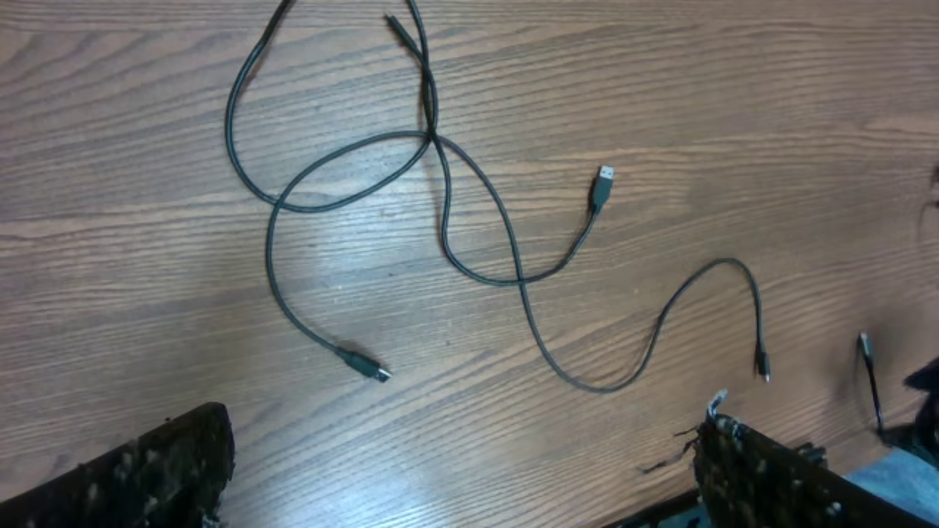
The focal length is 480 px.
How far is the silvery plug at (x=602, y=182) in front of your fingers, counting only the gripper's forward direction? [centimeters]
37.3

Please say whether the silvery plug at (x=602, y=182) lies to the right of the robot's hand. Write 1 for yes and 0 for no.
1

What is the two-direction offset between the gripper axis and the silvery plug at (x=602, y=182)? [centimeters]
right 12.5 / down 5.8

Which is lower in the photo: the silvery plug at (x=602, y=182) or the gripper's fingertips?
the gripper's fingertips

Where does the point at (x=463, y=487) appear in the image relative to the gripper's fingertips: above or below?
below

